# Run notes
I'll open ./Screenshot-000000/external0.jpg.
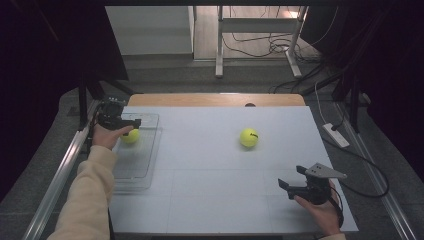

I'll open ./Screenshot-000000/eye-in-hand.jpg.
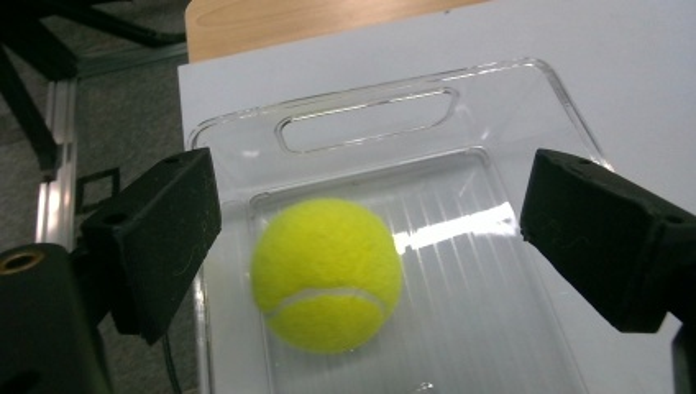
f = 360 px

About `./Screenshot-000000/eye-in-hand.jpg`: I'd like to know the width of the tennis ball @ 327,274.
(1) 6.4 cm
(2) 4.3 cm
(1)

